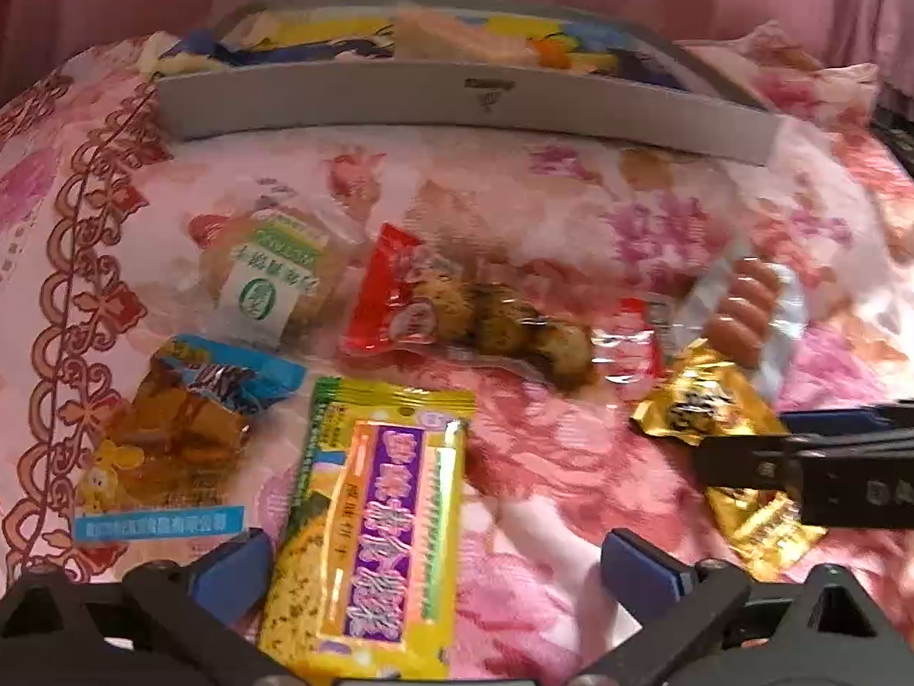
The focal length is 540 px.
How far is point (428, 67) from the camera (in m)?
0.215
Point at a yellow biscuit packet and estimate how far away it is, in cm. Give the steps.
Position in the image: (379, 524)
Opposite edges: (288, 520), (459, 542)
Apparent size = √((459 − 288)² + (542 − 520)²) = 172 px
Real size ≈ 5.0 cm
Distance = focal length × real size ÷ apparent size = 540 × 5.0 ÷ 172 = 15.7 cm
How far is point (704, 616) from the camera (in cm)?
7.5
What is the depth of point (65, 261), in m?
0.183
